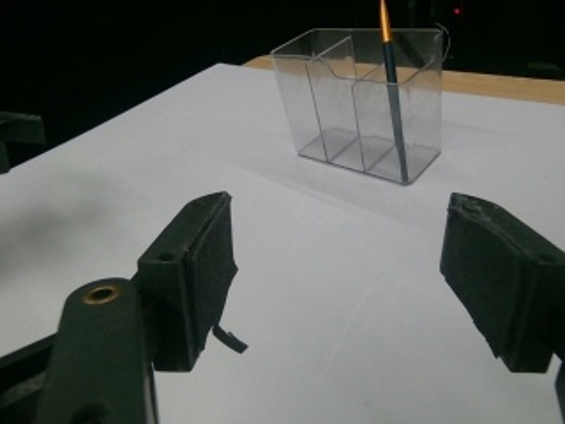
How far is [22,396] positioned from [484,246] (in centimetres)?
9.0

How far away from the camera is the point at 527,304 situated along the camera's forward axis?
0.225 feet

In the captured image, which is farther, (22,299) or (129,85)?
(129,85)

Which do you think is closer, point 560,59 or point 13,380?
point 13,380

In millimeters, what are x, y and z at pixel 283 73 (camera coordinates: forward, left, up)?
(323, -1, 117)

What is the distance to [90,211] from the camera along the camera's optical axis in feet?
1.31

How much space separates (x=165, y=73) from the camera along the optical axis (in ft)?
3.51

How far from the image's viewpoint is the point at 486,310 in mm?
80

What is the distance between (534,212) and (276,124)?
286 mm

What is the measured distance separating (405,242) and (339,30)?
0.19m

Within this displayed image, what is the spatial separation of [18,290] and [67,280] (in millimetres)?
43

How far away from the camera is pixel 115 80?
97.7cm

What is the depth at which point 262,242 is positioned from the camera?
298 mm

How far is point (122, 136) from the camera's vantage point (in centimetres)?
52.9

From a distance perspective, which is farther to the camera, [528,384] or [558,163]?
[558,163]

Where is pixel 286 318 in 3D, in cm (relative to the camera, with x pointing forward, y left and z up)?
(23.8, -0.3, -6.6)

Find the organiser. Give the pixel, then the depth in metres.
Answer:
(362, 98), 0.276 metres

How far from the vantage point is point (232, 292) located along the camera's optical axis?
26.7 centimetres
